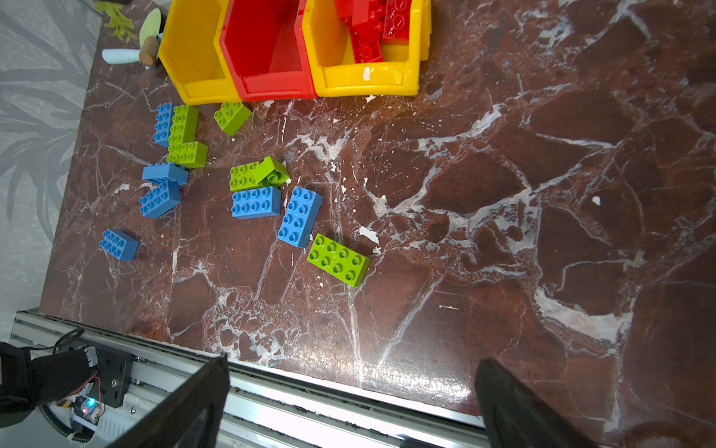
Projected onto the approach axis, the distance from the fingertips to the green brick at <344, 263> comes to one hundred sixty millimetres.
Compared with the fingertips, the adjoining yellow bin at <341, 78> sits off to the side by four millimetres to the left.
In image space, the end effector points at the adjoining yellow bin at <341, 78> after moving up.
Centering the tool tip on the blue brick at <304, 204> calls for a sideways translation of forty-nine millimetres to the left.
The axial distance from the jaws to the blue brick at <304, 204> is two hundred seventeen millimetres.
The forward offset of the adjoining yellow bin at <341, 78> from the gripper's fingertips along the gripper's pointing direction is two hundred fifty-eight millimetres.
